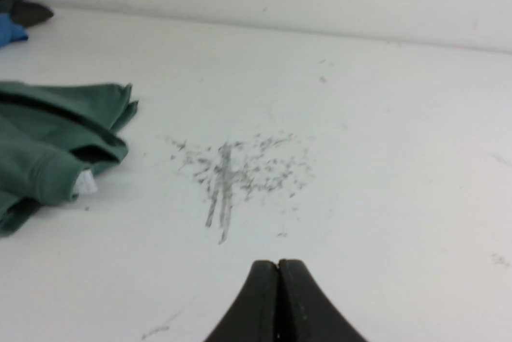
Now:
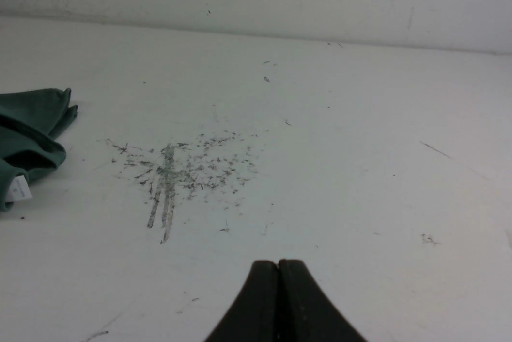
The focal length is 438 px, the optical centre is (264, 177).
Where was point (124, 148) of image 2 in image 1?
[183, 145]
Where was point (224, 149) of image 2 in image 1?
[280, 150]
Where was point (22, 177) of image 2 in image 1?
[88, 171]
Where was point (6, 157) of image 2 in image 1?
[72, 150]
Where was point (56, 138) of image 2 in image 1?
[118, 133]
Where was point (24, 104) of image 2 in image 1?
[88, 97]
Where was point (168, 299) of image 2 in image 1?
[226, 301]
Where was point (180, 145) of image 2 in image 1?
[237, 145]
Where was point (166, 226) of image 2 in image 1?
[224, 226]
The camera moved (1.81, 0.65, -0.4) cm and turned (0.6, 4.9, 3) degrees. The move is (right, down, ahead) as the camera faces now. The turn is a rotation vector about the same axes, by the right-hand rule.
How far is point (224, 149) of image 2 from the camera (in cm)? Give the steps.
Match in image 1: (280, 150)
Lens distortion: small
With the camera's turn undone = (280, 150) rotated by (-0.6, -4.9, -3) degrees = (241, 155)
Parallax in x = 241 - 224 = 17 px
Pixels from centre = 241 - 264 = -23 px
Depth = (focal length * move right - pixels from centre * move ahead) / parallax = (438 * 1.81 - (-23) * (-0.4)) / 17 = (792.78 - 9.2) / 17 = 783.58 / 17 = 46.1 cm
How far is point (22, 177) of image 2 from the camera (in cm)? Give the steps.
Match in image 1: (88, 171)
Lens distortion: small
With the camera's turn undone = (88, 171) rotated by (-0.6, -4.9, -3) degrees = (43, 186)
Parallax in x = 43 - 22 = 21 px
Pixels from centre = 43 - 264 = -221 px
Depth = (focal length * move right - pixels from centre * move ahead) / parallax = (438 * 1.81 - (-221) * (-0.4)) / 21 = (792.78 - 88.4) / 21 = 704.38 / 21 = 33.5 cm
